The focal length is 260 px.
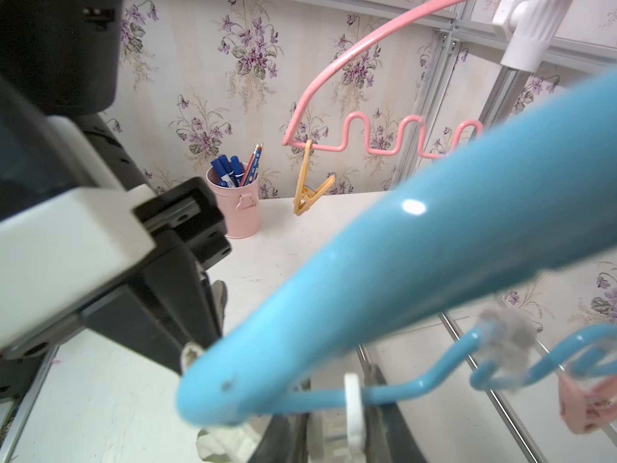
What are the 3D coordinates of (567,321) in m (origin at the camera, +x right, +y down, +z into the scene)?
(0.465, 0.150, 0.421)

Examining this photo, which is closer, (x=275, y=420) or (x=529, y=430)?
(x=275, y=420)

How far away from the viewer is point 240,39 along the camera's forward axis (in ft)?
1.70

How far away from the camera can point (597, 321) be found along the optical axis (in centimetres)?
38.0

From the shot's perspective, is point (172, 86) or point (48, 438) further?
point (172, 86)

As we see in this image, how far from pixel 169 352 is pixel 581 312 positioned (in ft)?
1.98

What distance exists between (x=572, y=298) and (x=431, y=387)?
1.772 feet

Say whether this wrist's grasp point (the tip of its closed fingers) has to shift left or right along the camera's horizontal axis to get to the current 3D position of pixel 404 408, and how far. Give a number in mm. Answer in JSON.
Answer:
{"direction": "right", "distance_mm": 122}

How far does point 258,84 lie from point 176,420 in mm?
562

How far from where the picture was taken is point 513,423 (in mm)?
334

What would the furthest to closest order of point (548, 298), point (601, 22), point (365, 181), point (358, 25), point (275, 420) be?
point (365, 181)
point (358, 25)
point (548, 298)
point (601, 22)
point (275, 420)

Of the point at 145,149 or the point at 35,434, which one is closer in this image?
the point at 35,434

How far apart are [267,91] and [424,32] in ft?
1.25

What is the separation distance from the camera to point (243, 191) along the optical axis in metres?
0.48

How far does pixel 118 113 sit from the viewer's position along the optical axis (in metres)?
0.55

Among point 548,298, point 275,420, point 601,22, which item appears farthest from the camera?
point 548,298

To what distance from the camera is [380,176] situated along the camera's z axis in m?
0.79

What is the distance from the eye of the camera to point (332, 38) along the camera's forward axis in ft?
1.79

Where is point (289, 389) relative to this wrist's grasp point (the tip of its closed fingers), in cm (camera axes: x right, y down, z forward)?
(-1.4, -1.6, -3.3)

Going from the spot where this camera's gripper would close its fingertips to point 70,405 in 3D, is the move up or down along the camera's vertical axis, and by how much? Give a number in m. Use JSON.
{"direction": "down", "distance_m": 0.138}

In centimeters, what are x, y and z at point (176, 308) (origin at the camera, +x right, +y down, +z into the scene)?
(-6.1, 3.4, 12.9)

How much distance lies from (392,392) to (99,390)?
0.41 metres

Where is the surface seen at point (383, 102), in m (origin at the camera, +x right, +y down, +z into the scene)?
(0.195, -0.310, 0.649)

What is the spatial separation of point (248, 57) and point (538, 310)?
73.9 cm

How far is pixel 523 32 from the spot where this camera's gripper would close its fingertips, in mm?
218

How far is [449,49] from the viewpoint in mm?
562

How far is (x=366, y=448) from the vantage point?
0.230 feet
